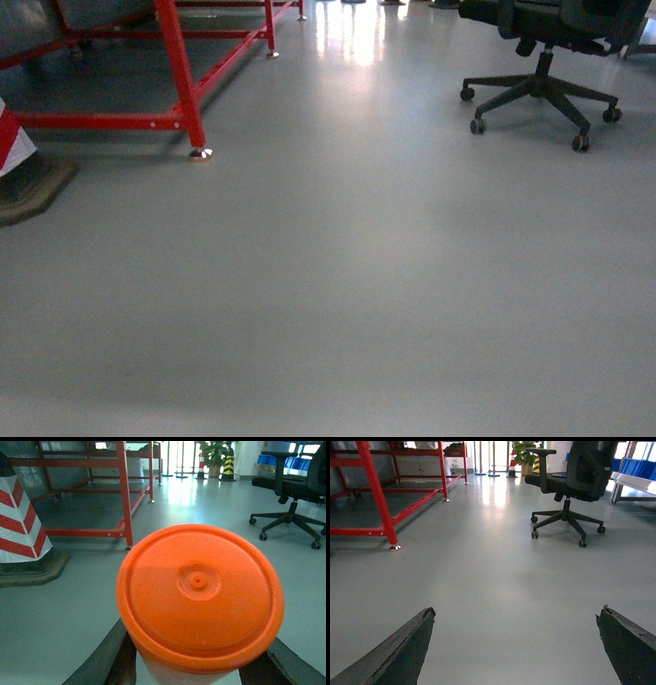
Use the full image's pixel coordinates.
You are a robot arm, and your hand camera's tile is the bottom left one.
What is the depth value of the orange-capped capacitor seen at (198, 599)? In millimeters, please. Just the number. 61
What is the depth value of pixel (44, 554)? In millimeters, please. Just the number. 1168
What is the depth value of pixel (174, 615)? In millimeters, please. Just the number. 60
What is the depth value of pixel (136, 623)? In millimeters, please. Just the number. 60
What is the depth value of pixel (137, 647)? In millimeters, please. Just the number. 66
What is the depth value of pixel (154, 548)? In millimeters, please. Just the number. 65
